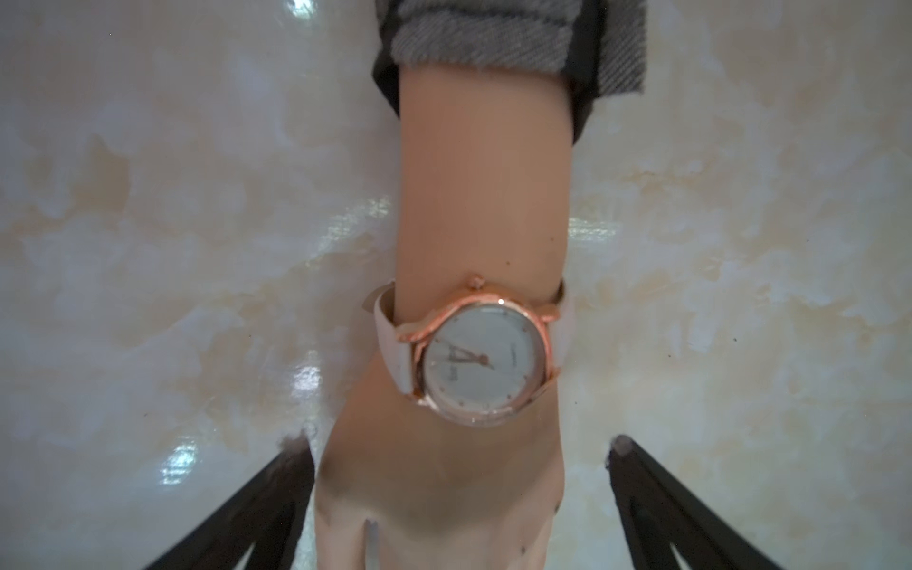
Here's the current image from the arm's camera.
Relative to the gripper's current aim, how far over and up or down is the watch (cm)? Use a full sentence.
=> The sideways and vertical offset from the gripper's axis to the watch is 0.5 cm left and 4.4 cm up.
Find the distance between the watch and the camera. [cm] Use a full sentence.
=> Along the camera's viewing axis, the watch is 6.9 cm out.
